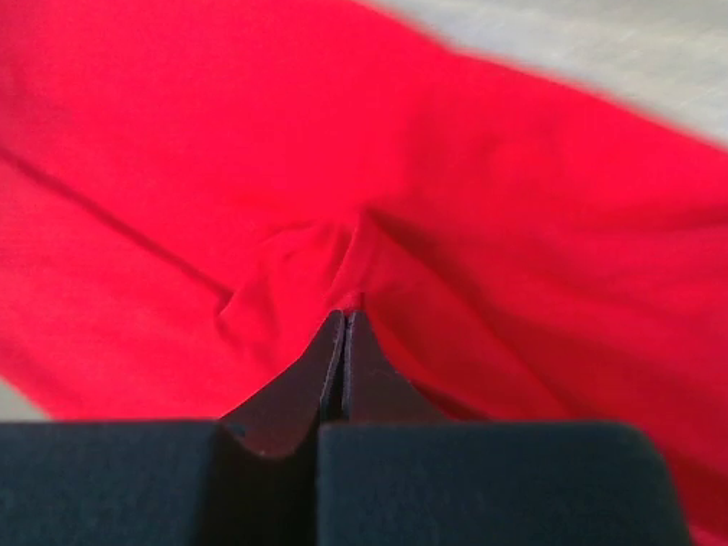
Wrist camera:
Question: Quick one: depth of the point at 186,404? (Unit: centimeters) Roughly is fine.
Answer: Close to 26 cm.

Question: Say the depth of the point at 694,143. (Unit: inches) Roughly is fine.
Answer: Around 7 in.

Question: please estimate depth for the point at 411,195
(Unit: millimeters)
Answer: It's roughly 200 mm from the lens.

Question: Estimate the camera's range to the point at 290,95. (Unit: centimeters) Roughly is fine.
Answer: Close to 22 cm.

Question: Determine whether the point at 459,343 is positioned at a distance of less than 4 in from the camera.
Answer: nope

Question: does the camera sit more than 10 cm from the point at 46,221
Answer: yep

